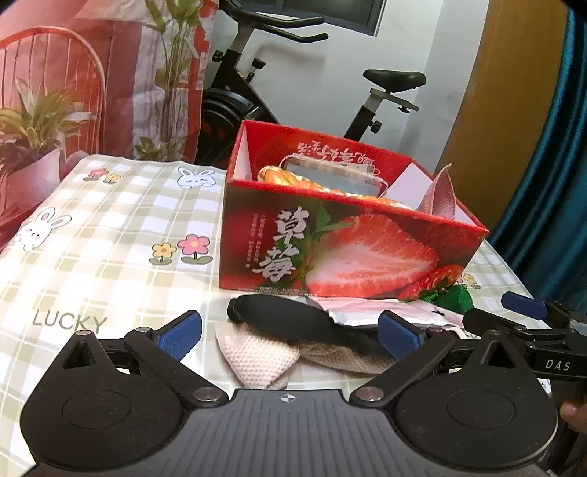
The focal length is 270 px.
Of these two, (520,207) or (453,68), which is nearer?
(520,207)

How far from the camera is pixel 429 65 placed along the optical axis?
94.5 cm

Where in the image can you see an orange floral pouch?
[294, 180]

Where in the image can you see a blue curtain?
[550,147]

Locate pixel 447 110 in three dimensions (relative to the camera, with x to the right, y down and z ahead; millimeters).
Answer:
(592, -517, 801)

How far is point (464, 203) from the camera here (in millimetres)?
755

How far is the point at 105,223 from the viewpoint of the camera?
31.9cm

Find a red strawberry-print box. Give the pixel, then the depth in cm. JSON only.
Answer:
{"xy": [349, 250], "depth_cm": 26.6}

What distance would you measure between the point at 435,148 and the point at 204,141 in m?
0.94

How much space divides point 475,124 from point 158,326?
0.89 m

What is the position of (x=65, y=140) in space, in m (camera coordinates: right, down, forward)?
(-0.449, -0.218, 0.379)

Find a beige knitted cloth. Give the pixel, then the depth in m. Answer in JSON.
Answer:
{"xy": [257, 360], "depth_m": 0.199}

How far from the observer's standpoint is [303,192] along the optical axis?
224 mm

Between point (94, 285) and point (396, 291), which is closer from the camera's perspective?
point (94, 285)

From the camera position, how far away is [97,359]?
6.4 centimetres

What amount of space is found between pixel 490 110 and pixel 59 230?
1.03m

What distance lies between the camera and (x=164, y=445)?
0.04 meters

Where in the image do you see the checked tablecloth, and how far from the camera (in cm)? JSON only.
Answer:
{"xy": [103, 235], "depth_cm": 30.2}

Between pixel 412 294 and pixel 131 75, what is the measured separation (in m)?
0.75

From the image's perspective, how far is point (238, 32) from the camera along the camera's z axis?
31.78 inches

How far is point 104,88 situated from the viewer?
0.43 m

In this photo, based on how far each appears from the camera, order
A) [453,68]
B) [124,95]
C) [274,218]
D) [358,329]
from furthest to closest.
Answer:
[453,68], [124,95], [274,218], [358,329]
